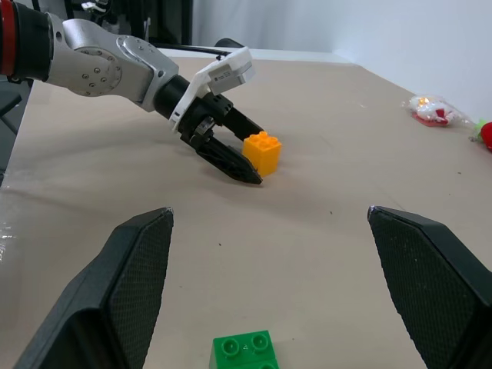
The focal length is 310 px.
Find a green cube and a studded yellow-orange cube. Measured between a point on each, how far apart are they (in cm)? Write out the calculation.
Green cube: at (248, 350), depth ≈ 16.0 cm
Studded yellow-orange cube: at (262, 147), depth ≈ 32.8 cm
Offset across the image ≈ 12.8 cm
Depth offset = 32.8 - 16.0 = 16.8 cm
Straight-line distance = sqrt(offset across the image^2 + depth offset^2) = sqrt(12.8^2 + 16.8^2) = 21.1 cm
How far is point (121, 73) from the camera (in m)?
0.296
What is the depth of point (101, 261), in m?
0.066
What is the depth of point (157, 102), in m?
0.328
